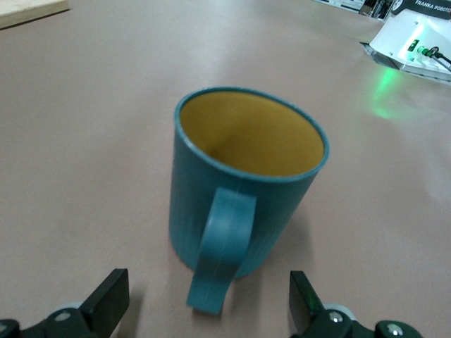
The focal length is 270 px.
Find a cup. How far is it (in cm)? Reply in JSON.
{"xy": [251, 153], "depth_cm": 18.8}
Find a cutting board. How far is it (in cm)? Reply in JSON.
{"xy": [16, 12], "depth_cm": 38.2}
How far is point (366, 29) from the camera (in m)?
0.968
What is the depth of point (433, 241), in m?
0.236
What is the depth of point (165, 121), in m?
0.285
